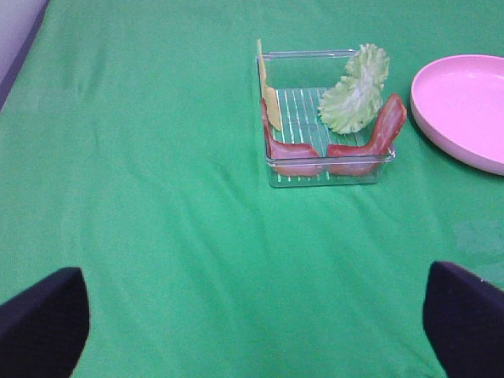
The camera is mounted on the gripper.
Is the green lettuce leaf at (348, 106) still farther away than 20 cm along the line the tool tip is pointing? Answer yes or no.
yes
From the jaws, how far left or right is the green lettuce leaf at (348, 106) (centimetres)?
right 11.7 cm
